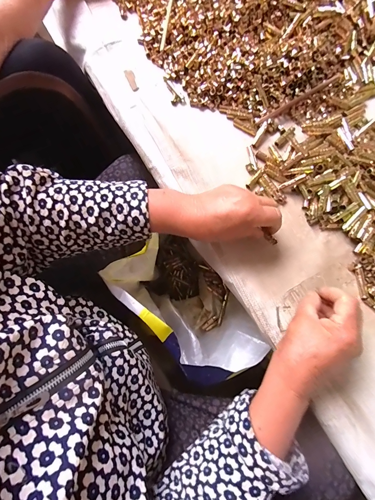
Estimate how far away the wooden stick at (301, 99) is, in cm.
42.6
